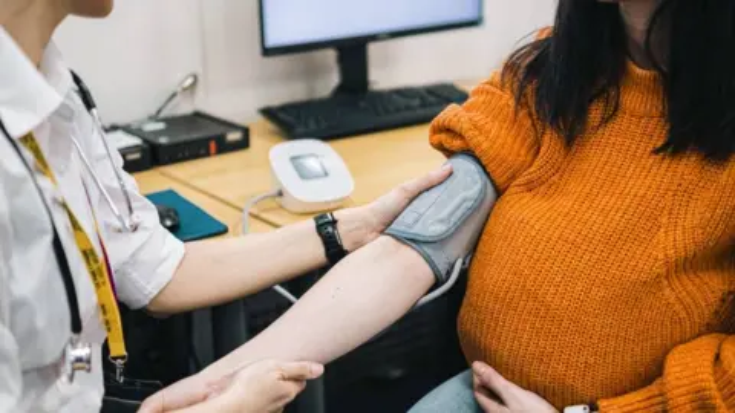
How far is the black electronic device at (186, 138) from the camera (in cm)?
198.0
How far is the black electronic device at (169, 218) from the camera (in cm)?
156.6
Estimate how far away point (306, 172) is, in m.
1.685
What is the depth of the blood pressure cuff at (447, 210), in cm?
137.0
